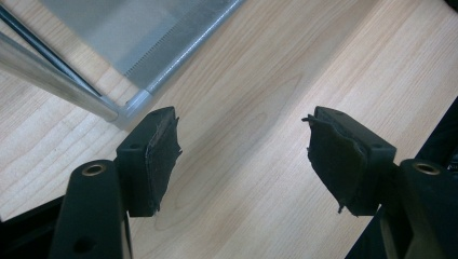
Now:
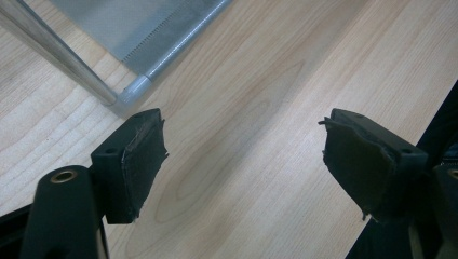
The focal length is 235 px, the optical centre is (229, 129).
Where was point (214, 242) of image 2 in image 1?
[210, 249]
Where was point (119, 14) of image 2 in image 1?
[122, 29]
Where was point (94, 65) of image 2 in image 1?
[98, 79]
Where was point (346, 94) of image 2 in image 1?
[344, 106]
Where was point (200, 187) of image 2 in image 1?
[198, 197]
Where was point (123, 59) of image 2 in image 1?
[126, 73]
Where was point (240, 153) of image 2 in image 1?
[237, 165]
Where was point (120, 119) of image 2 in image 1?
[122, 131]
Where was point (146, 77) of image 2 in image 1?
[147, 91]
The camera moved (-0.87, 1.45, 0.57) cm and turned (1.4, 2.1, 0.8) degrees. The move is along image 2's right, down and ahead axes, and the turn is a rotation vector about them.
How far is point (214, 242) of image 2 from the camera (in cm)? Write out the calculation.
In image 1: (210, 249)
Lens distortion: small
Without the rotation = (210, 249) rotated by (-1.4, -2.1, -0.8) degrees = (203, 257)
Disparity in y = 257 − 242 = 15 px
Pixels from centre = 257 − 129 = 128 px
Depth = (focal length × move down − pixels from centre × move ahead) / disparity = (235 × 1.45 − 128 × 0.57) / 15 = (340.75 − 72.96) / 15 = 267.79 / 15 = 17.9 cm
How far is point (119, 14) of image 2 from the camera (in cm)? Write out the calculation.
In image 1: (122, 29)
Lens distortion: small
Without the rotation = (122, 29) rotated by (-1.4, -2.1, -0.8) degrees = (111, 36)
Disparity in y = 36 − 14 = 22 px
Pixels from centre = 36 − 129 = -93 px
Depth = (focal length × move down − pixels from centre × move ahead) / disparity = (235 × 1.45 − (-93) × 0.57) / 22 = (340.75 − (-53.01)) / 22 = 393.76 / 22 = 17.9 cm
